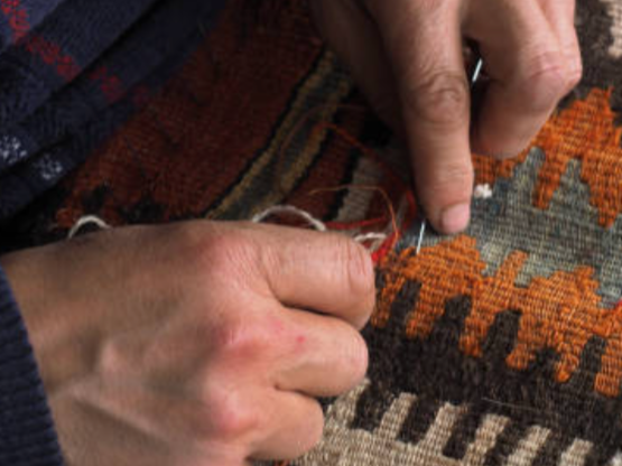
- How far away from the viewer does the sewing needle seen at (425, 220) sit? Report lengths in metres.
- 0.486m
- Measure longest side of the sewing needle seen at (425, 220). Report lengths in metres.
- 0.065m
